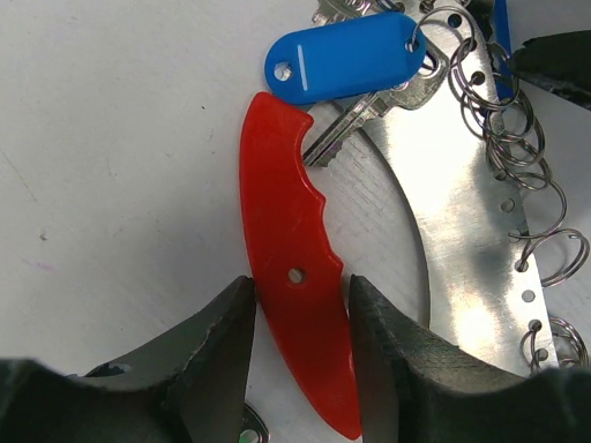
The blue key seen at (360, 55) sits 0.074 m from the gripper's fingertips.
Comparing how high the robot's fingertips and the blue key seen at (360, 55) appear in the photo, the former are lower.
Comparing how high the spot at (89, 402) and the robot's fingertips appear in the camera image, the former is lower.
